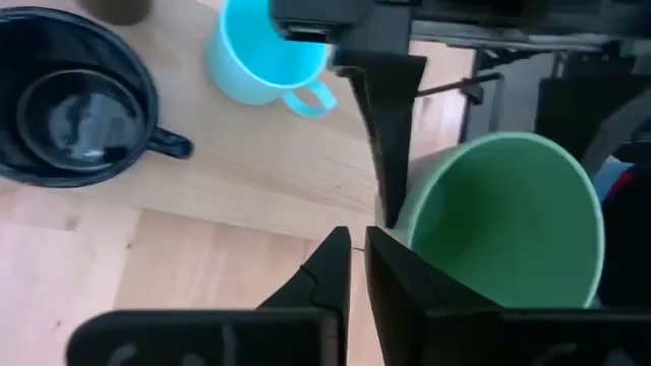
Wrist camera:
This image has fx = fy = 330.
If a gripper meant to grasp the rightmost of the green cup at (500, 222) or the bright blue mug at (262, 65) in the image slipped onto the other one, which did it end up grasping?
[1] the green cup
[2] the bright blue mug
2
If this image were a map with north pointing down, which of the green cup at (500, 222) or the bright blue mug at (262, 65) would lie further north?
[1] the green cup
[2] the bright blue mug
1
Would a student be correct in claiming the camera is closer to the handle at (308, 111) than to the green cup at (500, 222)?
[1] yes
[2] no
2
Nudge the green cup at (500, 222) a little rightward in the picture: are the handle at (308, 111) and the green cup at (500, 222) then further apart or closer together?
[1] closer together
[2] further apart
2
